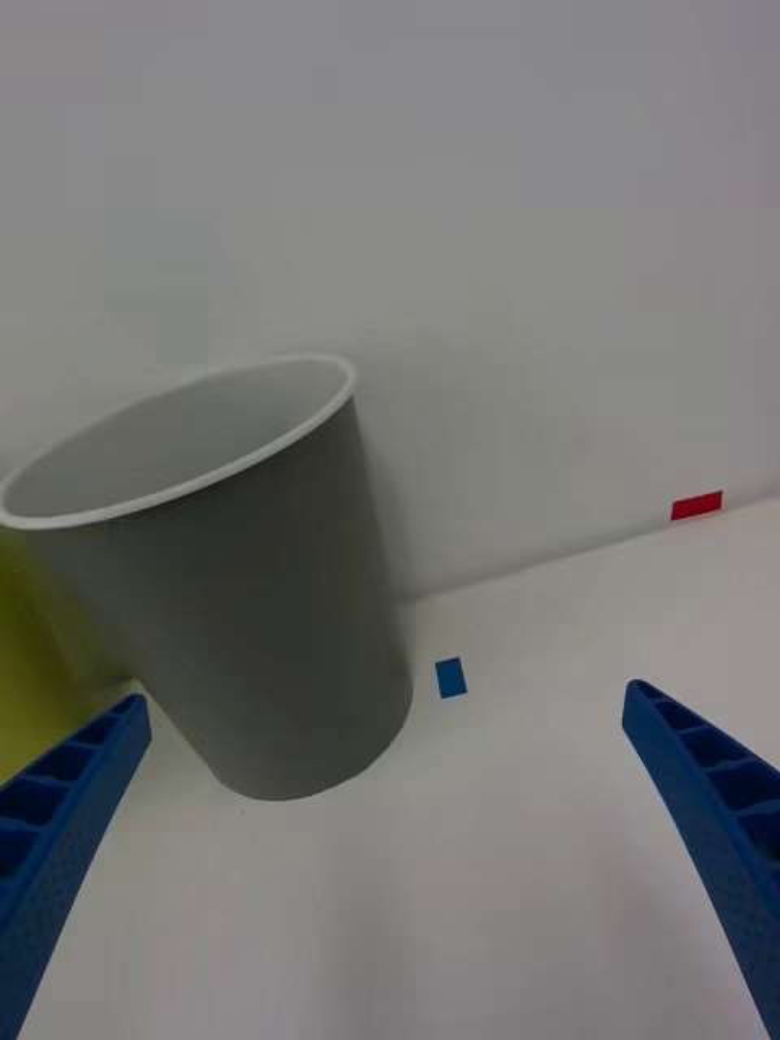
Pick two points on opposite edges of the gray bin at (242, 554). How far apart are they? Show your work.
Real span ≈ 27.1 cm
Edge pixels: (167, 391), (239, 792)
Span in the image = √((239 − 167)² + (792 − 391)²) = 407 px
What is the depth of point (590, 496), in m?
0.528
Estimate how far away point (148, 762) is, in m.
0.460
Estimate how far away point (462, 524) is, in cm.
52.5
